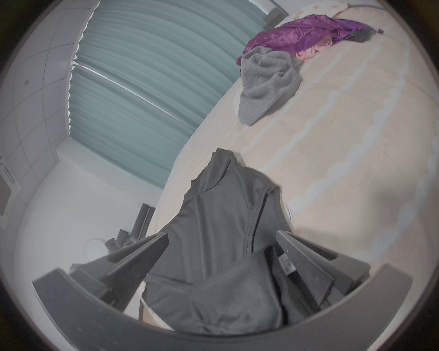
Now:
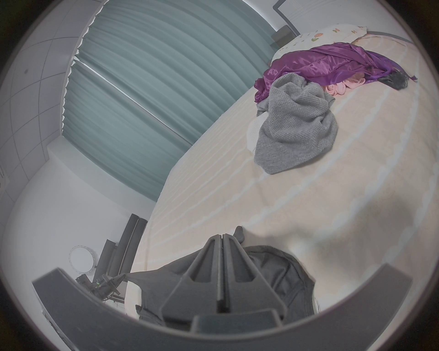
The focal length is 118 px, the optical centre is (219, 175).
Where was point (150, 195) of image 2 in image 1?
[159, 184]
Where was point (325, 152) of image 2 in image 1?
[288, 99]
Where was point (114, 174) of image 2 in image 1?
[123, 167]
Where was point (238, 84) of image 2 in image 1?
[235, 68]
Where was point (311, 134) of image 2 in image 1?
[269, 83]
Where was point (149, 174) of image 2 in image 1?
[157, 163]
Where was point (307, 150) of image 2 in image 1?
[270, 97]
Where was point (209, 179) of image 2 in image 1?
[206, 148]
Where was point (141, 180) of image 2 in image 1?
[150, 170]
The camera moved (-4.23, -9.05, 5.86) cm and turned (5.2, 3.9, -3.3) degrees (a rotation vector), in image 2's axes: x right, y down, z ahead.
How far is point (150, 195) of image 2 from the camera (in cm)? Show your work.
Match in image 1: (159, 184)
Lens distortion: too large to triangulate
Depth by eye ≈ 232.8 cm
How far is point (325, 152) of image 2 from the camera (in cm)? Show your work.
Match in image 1: (288, 99)
Lens distortion: too large to triangulate
Depth by eye ≈ 15.6 cm
